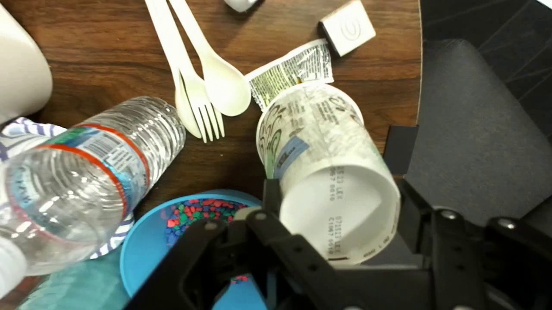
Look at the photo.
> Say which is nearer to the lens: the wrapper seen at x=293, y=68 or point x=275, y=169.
point x=275, y=169
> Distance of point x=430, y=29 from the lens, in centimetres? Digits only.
127.7
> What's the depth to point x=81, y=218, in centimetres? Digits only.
15.9
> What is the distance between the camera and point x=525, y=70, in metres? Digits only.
1.312
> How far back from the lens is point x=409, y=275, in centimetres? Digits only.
9.3
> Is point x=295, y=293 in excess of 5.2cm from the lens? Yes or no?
yes
